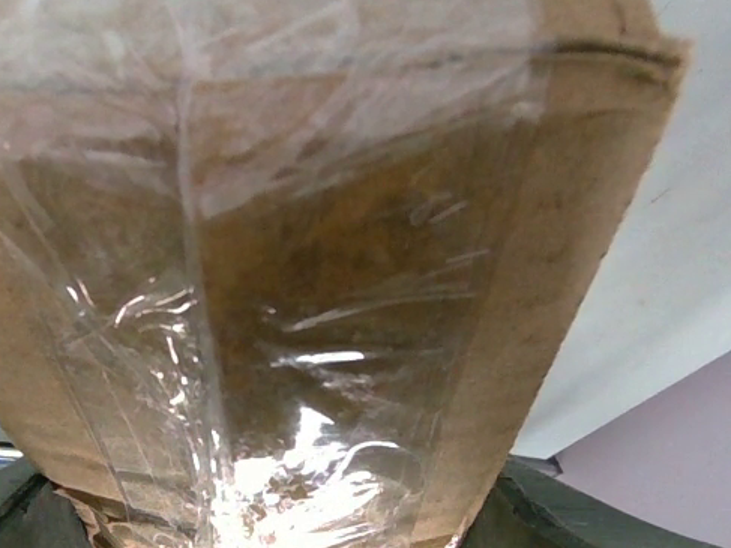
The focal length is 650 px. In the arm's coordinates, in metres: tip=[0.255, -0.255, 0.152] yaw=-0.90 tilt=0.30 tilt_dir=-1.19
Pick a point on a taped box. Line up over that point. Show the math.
Taped box: pixel (231, 207)
Going straight down, the gripper lands at: (271, 422)
Gap right in the picture ≈ -0.010 m
Gap up in the picture ≈ 0.095 m
Picture right, in the arm's axes = (cos(yaw), sin(yaw)) = (cos(-0.90), sin(-0.90)) = (0.622, -0.783)
Picture up, in the arm's axes = (-sin(yaw), cos(yaw)) = (0.783, 0.622)
Move = gap right × picture right + gap up × picture up = -0.010 × (0.622, -0.783) + 0.095 × (0.783, 0.622) = (0.068, 0.067) m
Target = tip + move = (0.255, -0.255) + (0.068, 0.067) = (0.323, -0.188) m
Length of the move = √(0.068² + 0.067²) = 0.095 m
Already lined up (within 0.02 m)? 0.095 ≥ 0.02, so no
